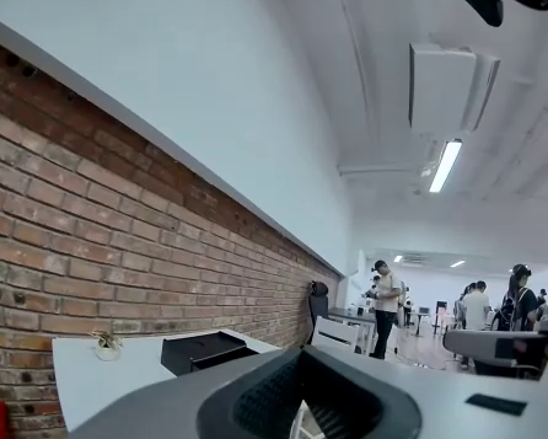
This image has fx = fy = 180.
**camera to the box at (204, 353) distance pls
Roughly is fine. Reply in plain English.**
The depth of the box at (204, 353) is 0.43 m.

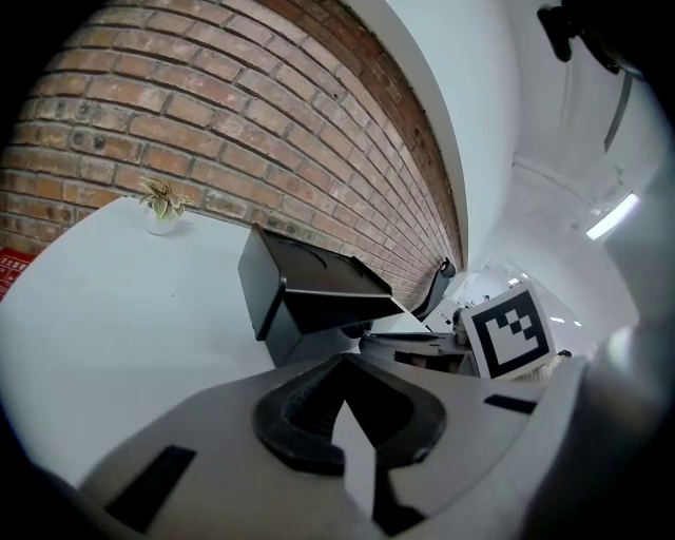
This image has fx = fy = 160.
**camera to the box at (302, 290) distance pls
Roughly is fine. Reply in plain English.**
The depth of the box at (302, 290) is 0.15 m.

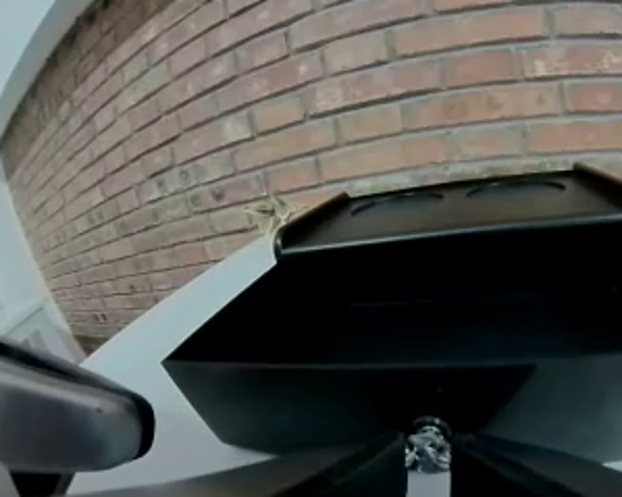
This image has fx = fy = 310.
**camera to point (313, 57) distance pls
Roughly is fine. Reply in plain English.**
The depth of point (313, 57) is 0.52 m.

